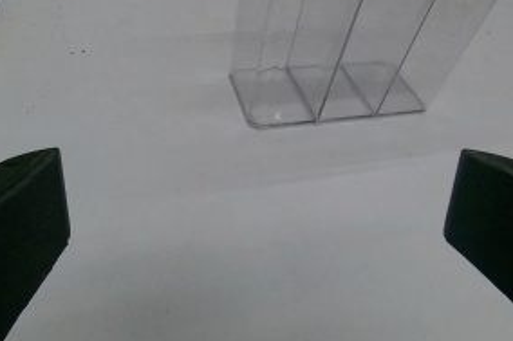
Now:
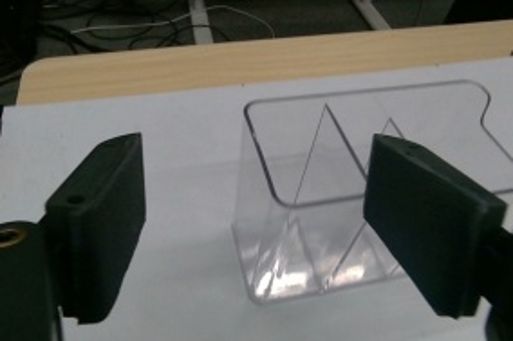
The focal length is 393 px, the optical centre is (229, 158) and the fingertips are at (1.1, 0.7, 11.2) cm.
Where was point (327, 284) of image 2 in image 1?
[320, 115]
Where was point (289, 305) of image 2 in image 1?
[285, 131]
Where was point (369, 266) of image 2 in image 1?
[355, 103]
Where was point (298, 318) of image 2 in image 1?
[293, 141]
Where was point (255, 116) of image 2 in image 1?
out of view
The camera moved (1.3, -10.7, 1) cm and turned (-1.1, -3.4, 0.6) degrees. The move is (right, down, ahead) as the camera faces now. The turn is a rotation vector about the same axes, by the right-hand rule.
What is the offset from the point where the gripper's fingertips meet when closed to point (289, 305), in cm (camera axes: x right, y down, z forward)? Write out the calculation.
In image 1: (285, 131)
Lens distortion: small
Corrected for the turn = (285, 131) rotated by (1.1, 3.4, -0.6) degrees = (309, 122)
Parallax in y = 122 - 305 = -183 px
Pixels from centre = 122 - 158 = -36 px
Depth = (focal length · move down - pixels from centre · move ahead) / parallax = (393 · (-10.7) - (-36) · 1) / (-183) = (-4205.1 - (-36)) / (-183) = -4169.1 / (-183) = 22.8 cm
Right of the camera = (x - centre x) · depth / focal length = (289 - 229) · 22.8 / 393 = 3.5 cm
Down from the camera = (y - centre y) · depth / focal length = (305 - 158) · 22.8 / 393 = 8.5 cm
Offset = (right, down, depth) - fingertips = (3.5, 8.5, 22.8) - (1.1, 0.7, 11.2) = (2.4, 7.8, 11.6) cm
If I closed now, would that point be between the fingertips? no
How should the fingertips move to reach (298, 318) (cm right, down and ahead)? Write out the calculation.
In image 1: (293, 141)
Lens distortion: small
Corrected for the turn = (293, 141) rotated by (1.1, 3.4, -0.6) degrees = (317, 132)
Parallax in y = 132 - 318 = -186 px
Pixels from centre = 132 - 158 = -26 px
Depth = (focal length · move down - pixels from centre · move ahead) / parallax = (393 · (-10.7) - (-26) · 1) / (-186) = (-4205.1 - (-26)) / (-186) = -4179.1 / (-186) = 22.5 cm
Right of the camera = (x - centre x) · depth / focal length = (298 - 229) · 22.5 / 393 = 4.0 cm
Down from the camera = (y - centre y) · depth / focal length = (318 - 158) · 22.5 / 393 = 9.2 cm
Offset = (right, down, depth) - fingertips = (4.0, 9.2, 22.5) - (1.1, 0.7, 11.2) = (2.9, 8.5, 11.3) cm
If I closed now, would that point be between the fingertips? no
